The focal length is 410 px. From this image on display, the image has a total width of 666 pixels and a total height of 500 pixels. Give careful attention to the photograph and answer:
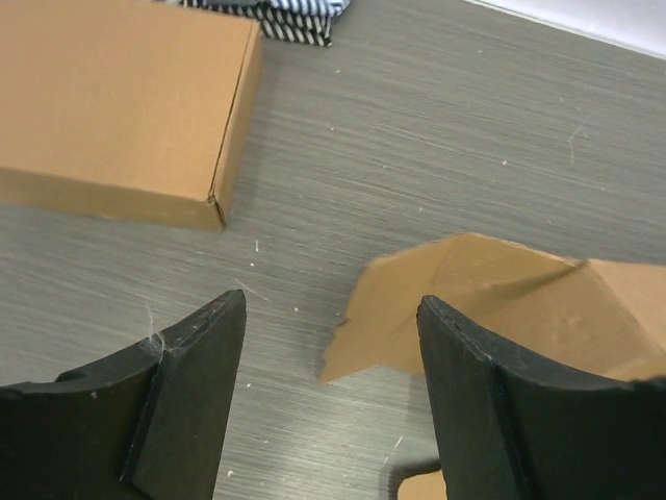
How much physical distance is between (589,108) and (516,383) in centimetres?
51.3

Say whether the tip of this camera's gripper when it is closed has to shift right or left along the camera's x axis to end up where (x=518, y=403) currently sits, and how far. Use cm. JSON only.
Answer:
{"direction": "right", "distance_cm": 3.3}

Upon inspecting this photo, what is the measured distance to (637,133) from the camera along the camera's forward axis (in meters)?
0.465

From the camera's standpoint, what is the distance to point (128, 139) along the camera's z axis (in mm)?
313

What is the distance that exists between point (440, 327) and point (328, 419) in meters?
0.244

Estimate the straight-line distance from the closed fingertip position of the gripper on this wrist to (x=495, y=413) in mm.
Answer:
81

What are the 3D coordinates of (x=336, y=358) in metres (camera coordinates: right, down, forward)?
(0.002, 0.081, 0.308)

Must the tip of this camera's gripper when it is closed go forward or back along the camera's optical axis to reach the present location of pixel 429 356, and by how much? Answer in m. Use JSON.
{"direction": "back", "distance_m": 0.018}

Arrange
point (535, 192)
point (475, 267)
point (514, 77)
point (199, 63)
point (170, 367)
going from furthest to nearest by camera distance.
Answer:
point (514, 77), point (535, 192), point (199, 63), point (475, 267), point (170, 367)

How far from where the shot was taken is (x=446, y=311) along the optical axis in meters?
0.123

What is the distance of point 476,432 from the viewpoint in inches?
3.47

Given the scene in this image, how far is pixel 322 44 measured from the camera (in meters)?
0.439

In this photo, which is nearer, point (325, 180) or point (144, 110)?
point (144, 110)

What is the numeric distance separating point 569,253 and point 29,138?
485 mm

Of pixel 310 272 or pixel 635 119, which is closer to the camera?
pixel 310 272

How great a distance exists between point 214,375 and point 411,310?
0.557 feet

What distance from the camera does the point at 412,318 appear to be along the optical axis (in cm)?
27.3

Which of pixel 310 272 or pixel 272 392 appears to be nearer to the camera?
pixel 272 392

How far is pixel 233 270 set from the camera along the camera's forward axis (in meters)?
0.357

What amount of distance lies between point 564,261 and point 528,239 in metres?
0.210

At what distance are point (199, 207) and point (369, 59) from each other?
26.1 centimetres

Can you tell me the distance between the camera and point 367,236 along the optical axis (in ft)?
1.257

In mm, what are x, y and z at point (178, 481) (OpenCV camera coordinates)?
(-34, 50, 89)

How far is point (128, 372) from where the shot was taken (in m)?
0.076

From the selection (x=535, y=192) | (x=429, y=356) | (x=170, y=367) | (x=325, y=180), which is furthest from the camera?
(x=535, y=192)

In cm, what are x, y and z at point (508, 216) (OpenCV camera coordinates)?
(17.6, -3.6, 40.9)

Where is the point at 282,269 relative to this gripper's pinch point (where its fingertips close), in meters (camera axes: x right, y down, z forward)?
(-0.043, -0.001, 0.214)
